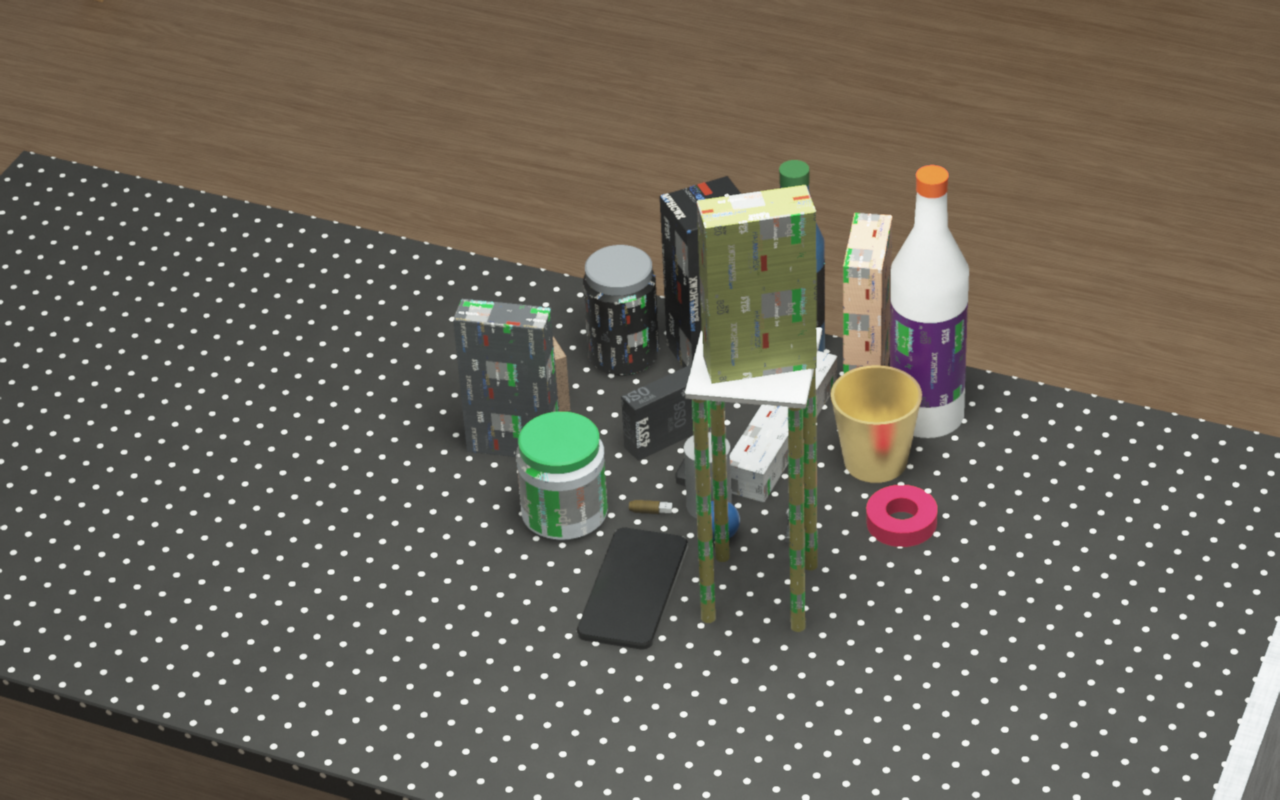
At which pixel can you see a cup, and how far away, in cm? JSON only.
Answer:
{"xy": [876, 420], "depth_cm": 307.7}

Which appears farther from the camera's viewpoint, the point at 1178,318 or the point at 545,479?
the point at 1178,318

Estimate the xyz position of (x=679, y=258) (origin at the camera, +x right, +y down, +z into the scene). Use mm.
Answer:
(40, -143, 3096)

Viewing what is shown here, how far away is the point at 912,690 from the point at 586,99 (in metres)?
2.217

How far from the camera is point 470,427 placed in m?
3.085

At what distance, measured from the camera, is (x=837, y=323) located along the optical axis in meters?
4.435

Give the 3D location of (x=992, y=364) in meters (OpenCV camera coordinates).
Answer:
(0.500, -0.050, 4.351)

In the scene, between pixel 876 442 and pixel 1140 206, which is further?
pixel 1140 206

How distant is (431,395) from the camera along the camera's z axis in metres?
3.178

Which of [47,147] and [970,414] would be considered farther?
[47,147]

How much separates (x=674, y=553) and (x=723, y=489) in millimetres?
99

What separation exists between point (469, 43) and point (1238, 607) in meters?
2.422

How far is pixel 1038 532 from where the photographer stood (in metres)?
2.983

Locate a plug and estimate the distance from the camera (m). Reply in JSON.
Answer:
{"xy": [650, 507], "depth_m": 3.019}

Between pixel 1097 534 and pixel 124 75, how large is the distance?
2.483 m

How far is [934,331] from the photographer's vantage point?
3.005m

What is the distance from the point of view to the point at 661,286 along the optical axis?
4518 mm

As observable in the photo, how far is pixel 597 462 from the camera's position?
9.720 ft

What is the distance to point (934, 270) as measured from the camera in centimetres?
296.7
